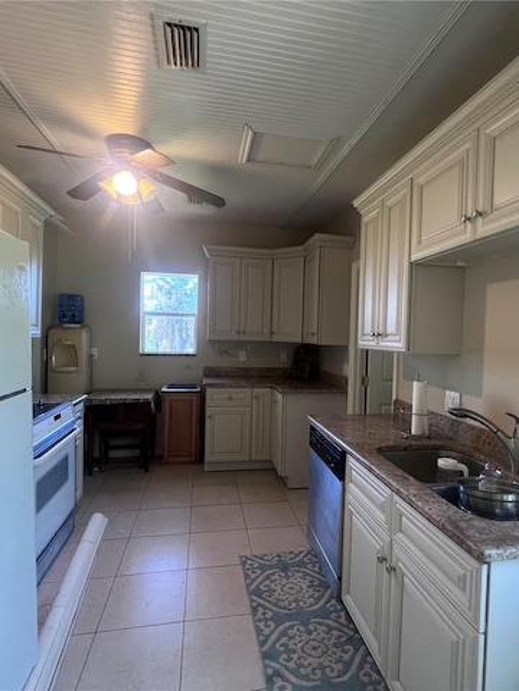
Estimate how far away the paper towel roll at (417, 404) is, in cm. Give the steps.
Edge pixels: (419, 380), (419, 436)
Actual size ≈ 32.2 cm
Apparent size = 436 - 380 = 56 px
Focal length ≈ 380 px
Distance = focal length × actual size / apparent size = 380 × 32.2 / 56 = 218.5 cm
